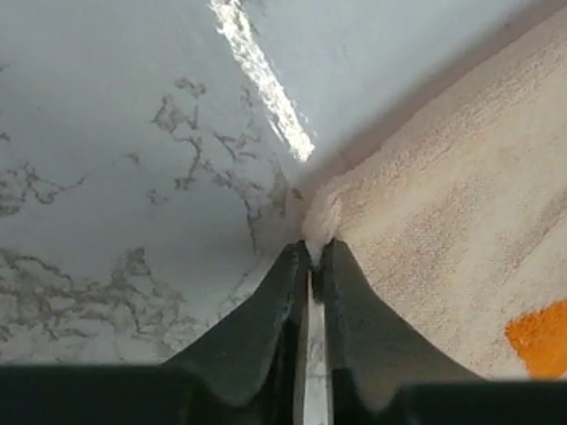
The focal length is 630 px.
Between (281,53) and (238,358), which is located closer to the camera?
(238,358)

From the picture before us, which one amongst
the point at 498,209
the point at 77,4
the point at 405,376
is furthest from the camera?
the point at 498,209

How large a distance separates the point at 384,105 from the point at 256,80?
3.5 cm

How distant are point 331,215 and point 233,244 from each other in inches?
0.94

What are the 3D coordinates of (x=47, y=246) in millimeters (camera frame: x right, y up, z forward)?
(-46, -6, 127)

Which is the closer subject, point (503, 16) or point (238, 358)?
point (238, 358)

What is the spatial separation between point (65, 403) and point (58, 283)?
0.103 metres

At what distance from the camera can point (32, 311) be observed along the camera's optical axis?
0.131m

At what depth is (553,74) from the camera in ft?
0.533

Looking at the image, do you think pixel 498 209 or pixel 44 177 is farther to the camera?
pixel 498 209

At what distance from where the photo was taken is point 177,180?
13.3 cm

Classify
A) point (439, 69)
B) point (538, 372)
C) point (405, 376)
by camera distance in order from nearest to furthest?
point (405, 376) → point (439, 69) → point (538, 372)

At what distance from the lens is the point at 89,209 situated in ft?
0.418

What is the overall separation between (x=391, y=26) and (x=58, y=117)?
0.244 ft

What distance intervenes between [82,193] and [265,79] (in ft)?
0.143

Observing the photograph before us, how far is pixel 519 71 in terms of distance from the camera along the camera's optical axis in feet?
0.518

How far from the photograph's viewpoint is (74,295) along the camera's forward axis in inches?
5.28

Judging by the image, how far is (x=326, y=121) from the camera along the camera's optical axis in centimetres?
14.4

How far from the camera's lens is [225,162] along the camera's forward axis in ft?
0.448

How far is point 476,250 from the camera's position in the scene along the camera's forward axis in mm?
176

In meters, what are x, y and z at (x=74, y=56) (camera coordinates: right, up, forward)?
(-0.037, 0.028, 0.114)

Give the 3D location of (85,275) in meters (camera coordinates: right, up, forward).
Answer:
(-0.041, -0.013, 0.133)
